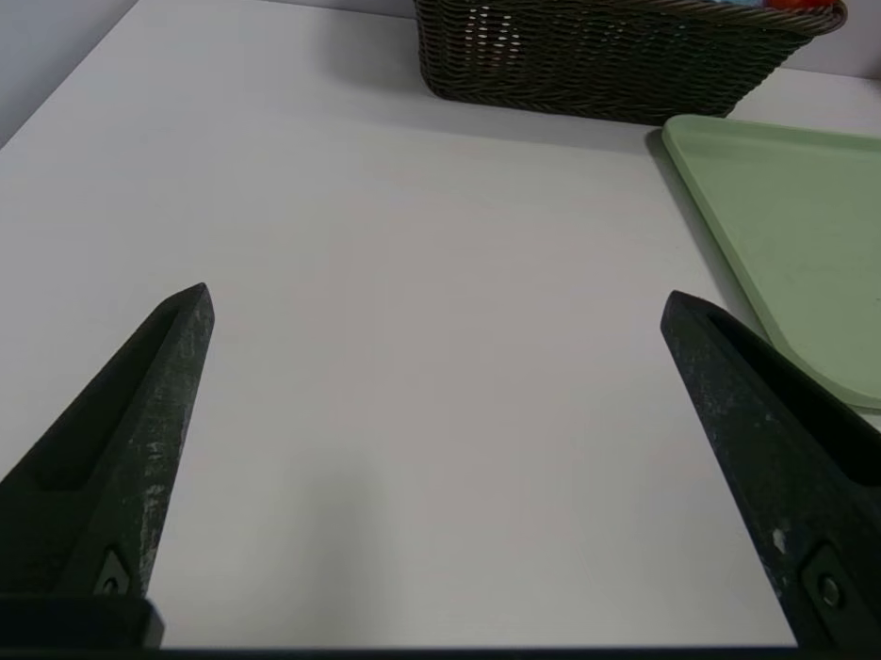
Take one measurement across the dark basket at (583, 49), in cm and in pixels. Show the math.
Actual size ≈ 24.8 cm
Edge pixels: (420, 37), (779, 65)
Size in pixels = sqrt((779 - 420)^2 + (65 - 37)^2) = 360 px
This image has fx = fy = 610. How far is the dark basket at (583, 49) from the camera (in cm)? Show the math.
Distance = focal length * actual size / size in pixels = 610 * 24.8 / 360 = 42.0 cm
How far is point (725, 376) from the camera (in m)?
0.101
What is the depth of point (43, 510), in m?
0.070
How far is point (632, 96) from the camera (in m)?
0.444
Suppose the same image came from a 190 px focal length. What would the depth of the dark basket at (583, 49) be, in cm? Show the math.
Distance = focal length * actual size / size in pixels = 190 * 24.8 / 360 = 13.1 cm
